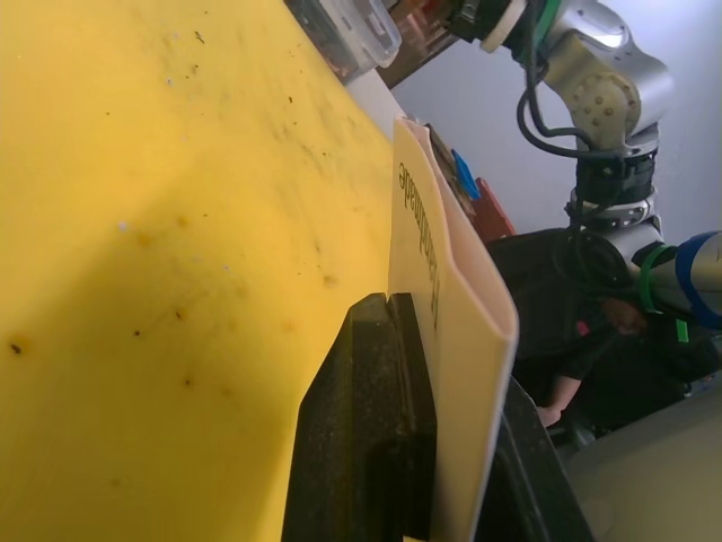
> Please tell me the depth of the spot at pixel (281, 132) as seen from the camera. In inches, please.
~9.4 inches.
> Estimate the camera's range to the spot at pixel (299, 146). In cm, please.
~24.9 centimetres.
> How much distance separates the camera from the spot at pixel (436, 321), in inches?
~2.4 inches.
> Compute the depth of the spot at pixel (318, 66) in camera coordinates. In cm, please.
~34.6 centimetres.
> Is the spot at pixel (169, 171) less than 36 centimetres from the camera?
Yep.
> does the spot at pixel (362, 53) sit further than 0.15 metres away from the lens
Yep.
